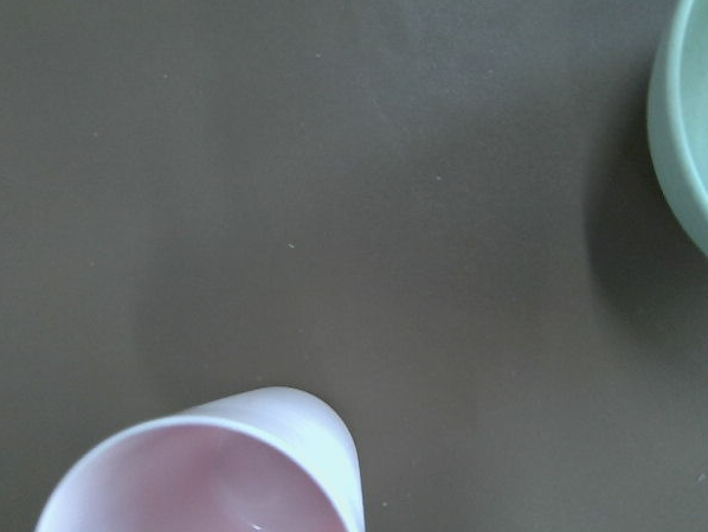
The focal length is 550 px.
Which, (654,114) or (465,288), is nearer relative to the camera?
(654,114)

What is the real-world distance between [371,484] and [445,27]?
0.168m

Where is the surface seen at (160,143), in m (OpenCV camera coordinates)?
(-0.074, -0.046, 0.210)

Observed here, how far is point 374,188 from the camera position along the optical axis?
0.201 meters

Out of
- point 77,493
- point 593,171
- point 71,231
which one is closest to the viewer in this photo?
point 77,493

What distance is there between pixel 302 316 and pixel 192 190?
2.51 inches

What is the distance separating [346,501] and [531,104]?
14.7cm

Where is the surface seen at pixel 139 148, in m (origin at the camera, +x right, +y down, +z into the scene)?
(-0.082, -0.045, 0.211)

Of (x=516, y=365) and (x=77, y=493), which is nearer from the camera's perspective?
(x=77, y=493)

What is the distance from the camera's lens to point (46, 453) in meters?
0.212

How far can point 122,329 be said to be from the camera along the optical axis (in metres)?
0.210

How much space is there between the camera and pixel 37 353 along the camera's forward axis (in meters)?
0.214

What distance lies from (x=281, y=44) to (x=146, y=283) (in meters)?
0.104

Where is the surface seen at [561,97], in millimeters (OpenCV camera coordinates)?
(74, -60, 194)

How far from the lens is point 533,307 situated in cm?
19.4

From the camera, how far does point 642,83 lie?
0.627 ft

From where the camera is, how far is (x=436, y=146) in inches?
7.83

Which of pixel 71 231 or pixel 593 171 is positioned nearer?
pixel 593 171

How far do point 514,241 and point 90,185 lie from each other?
0.161 metres

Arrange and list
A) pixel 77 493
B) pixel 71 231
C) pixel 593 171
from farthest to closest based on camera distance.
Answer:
pixel 71 231 → pixel 593 171 → pixel 77 493

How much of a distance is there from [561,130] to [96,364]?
19.3 cm

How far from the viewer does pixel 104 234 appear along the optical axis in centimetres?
21.1

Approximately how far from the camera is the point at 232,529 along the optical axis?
19.9 centimetres
